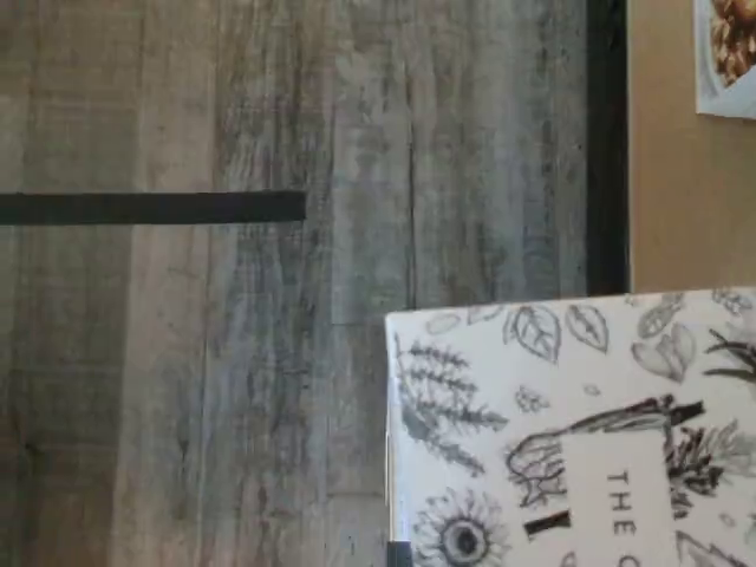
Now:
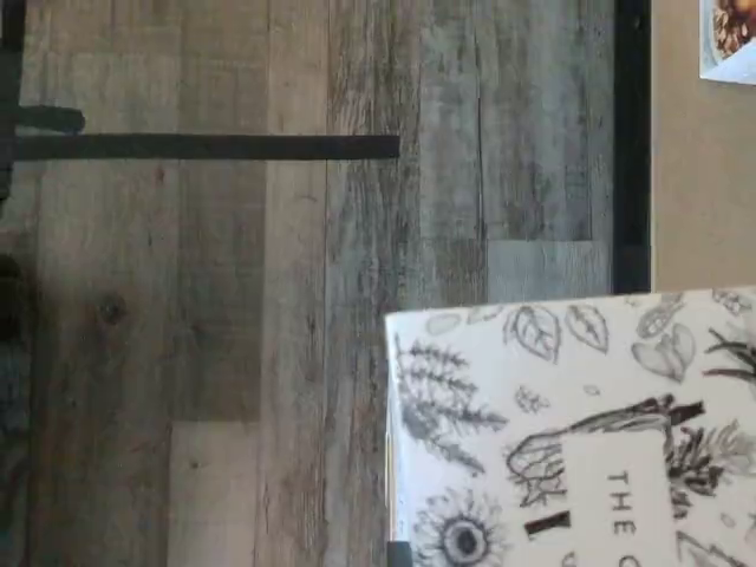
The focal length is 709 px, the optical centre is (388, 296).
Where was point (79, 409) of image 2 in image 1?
out of view
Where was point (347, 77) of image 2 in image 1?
[240, 118]
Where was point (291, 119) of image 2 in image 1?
[166, 173]
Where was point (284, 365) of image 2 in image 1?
[144, 497]
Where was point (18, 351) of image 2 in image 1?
out of view
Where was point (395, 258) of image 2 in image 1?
[297, 351]
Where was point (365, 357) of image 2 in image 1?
[253, 486]
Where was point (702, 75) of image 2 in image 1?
[698, 108]
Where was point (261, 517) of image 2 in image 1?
out of view
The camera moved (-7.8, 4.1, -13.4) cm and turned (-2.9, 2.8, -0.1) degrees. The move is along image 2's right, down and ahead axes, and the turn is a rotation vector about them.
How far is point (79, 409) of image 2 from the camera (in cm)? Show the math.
Same point in image 1: out of view, so can't triangulate
Depth by eye ≈ 52.5 cm
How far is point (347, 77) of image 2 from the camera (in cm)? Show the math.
Same point in image 1: (240, 118)
Lens distortion: small
With the camera's turn undone = (240, 118) rotated by (2.9, -2.8, 0.1) degrees = (201, 77)
Shift in x = 201 - 347 = -146 px
Pixels from centre = 201 - 388 = -187 px
Depth = (focal length · move right - pixels from centre · move ahead) / shift = (709 · (-7.8) - (-187) · (-13.4)) / (-146) = (-5530.2 - 2505.8) / (-146) = -8036 / (-146) = 55.0 cm
